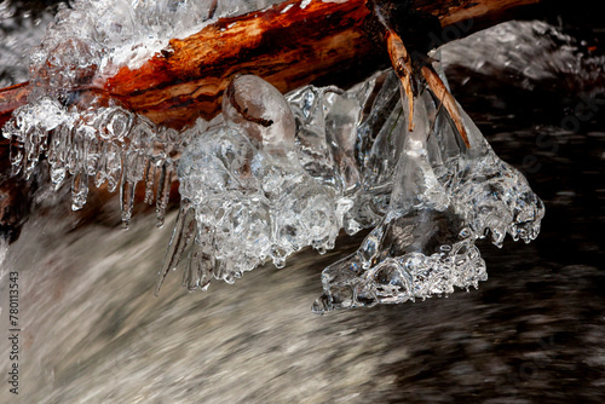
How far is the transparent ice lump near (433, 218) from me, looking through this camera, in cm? 66.0 cm
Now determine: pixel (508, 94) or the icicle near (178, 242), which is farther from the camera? pixel (508, 94)
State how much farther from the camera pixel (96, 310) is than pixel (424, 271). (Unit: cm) 17.8 cm
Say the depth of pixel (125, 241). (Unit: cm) 84.8 cm
